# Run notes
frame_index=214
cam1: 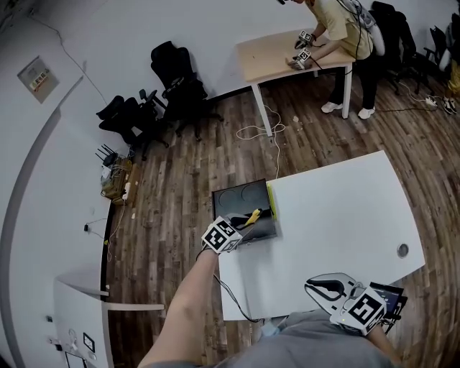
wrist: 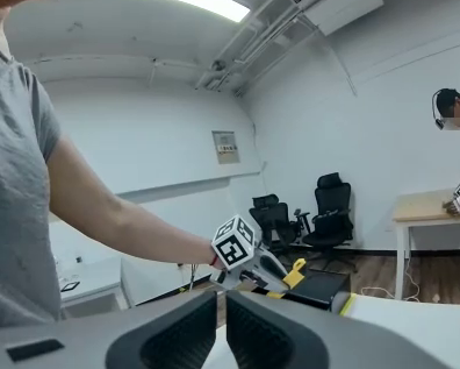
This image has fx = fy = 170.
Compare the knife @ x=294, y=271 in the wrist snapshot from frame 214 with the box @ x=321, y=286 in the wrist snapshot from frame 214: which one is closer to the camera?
knife
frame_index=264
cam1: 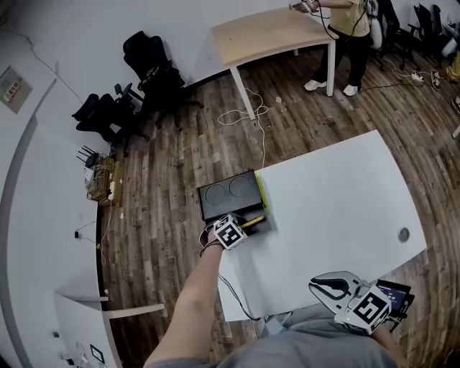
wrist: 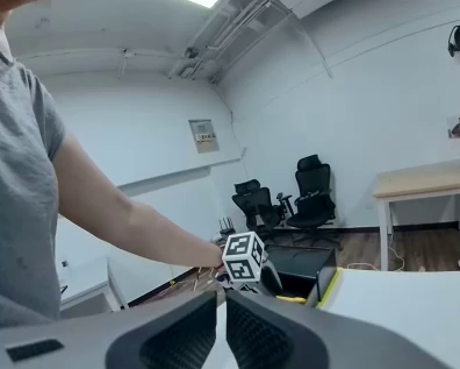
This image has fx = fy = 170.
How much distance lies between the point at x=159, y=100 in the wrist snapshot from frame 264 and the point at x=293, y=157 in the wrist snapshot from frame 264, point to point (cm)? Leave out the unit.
202
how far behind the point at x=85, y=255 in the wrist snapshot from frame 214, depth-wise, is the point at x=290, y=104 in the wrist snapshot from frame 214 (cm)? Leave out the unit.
101
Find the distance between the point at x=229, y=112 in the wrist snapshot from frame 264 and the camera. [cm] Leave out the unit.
305
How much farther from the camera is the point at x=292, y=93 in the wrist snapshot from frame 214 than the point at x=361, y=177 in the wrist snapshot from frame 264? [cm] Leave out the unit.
55
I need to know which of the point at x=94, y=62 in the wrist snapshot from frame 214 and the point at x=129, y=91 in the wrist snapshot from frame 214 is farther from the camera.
point at x=129, y=91 in the wrist snapshot from frame 214
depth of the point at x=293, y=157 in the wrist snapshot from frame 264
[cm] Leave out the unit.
241
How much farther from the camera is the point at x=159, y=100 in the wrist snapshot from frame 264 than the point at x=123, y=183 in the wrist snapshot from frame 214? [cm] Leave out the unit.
48
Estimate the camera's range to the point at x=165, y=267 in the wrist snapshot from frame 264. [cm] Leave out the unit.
196
